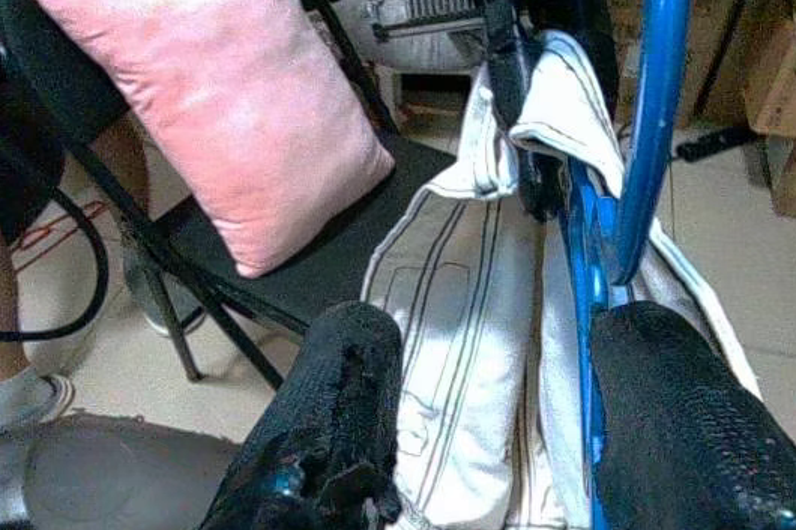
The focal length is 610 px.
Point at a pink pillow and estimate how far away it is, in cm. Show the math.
Position in the image: (203, 101)
Edges: (143, 123), (300, 4)
Span in the image = √((300 − 143)² + (123 − 4)²) = 197 px
True span ≈ 23.2 cm
Depth = focal length × true span / span in the image = 610 × 23.2 / 197 = 71.8 cm
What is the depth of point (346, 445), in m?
0.068
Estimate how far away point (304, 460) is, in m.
0.063
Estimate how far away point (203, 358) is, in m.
1.156
